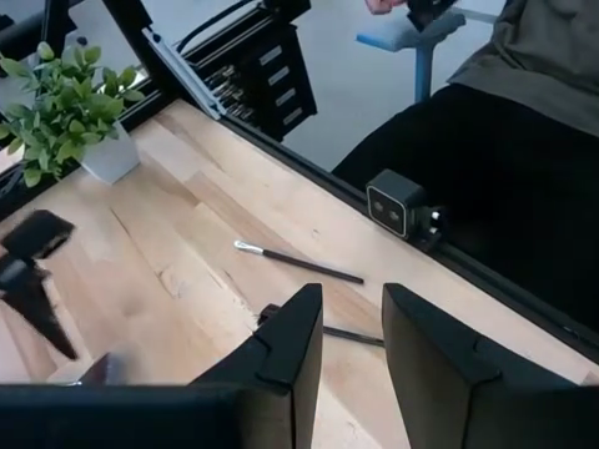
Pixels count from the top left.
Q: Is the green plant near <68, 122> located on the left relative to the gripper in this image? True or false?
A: True
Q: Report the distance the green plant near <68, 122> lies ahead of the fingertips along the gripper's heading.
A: About 0.347 m
